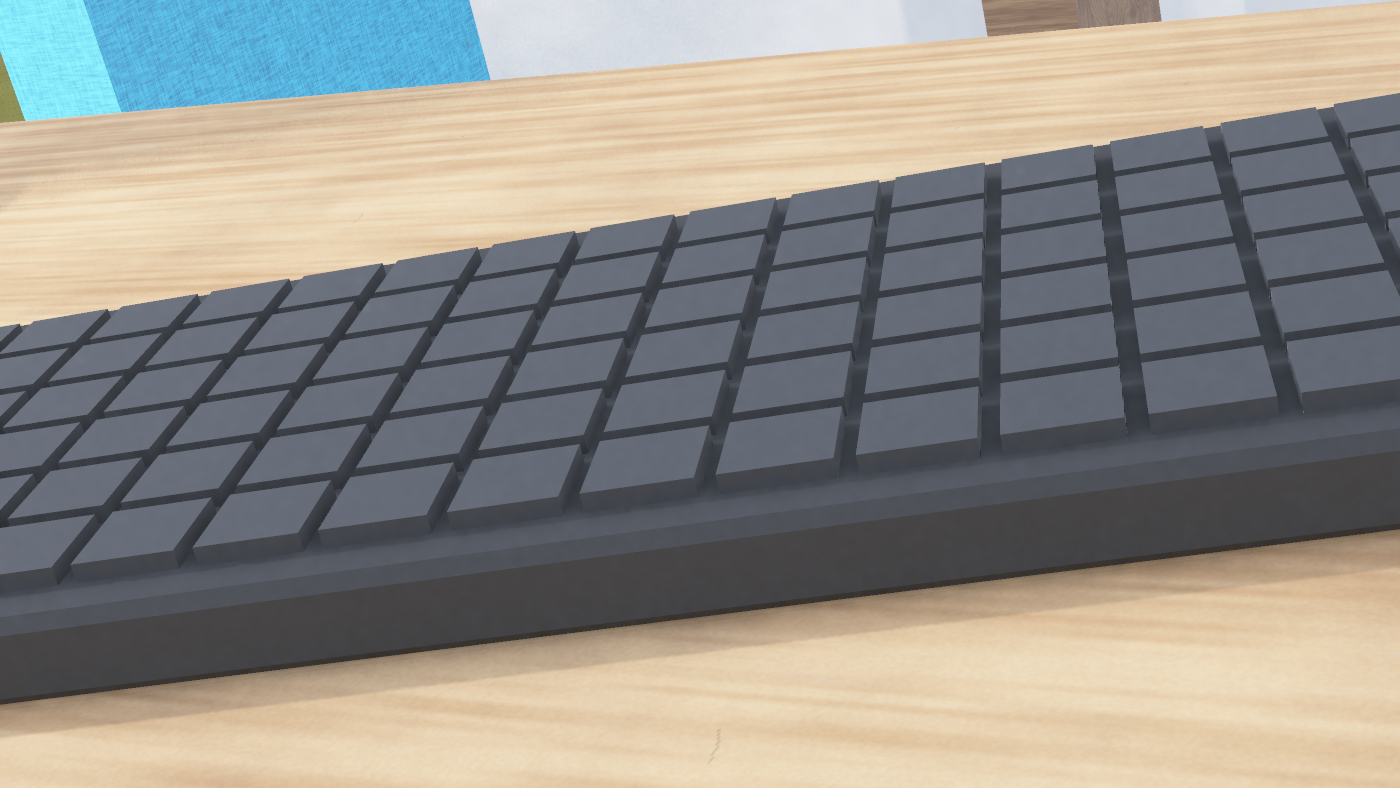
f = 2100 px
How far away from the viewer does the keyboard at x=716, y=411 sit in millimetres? Estimated at 301 mm.
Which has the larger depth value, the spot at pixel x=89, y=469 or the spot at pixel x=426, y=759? The spot at pixel x=89, y=469 lies farther out.
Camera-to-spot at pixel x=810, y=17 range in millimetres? 3094 mm.
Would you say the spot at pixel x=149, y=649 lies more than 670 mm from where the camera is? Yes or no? No
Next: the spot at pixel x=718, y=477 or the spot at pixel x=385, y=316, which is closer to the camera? The spot at pixel x=718, y=477 is closest.
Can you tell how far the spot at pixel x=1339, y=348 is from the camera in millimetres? The spot at pixel x=1339, y=348 sits about 273 mm away.
